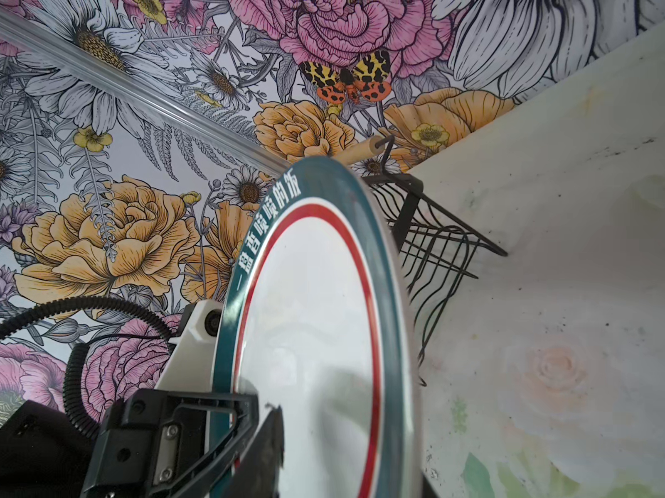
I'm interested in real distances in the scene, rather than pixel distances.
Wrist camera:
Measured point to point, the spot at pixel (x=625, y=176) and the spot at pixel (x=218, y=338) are 37 centimeters apart.
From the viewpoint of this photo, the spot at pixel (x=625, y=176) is 26 centimeters away.
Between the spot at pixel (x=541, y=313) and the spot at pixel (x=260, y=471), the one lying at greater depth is the spot at pixel (x=541, y=313).
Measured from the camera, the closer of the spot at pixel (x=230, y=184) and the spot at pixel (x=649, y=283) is the spot at pixel (x=649, y=283).
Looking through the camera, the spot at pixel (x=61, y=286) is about 58 centimeters away.
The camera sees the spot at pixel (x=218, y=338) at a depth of 20 centimeters.
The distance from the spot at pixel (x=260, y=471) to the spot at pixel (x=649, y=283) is 30 centimeters.
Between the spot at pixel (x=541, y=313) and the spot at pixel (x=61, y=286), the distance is 84 centimeters.
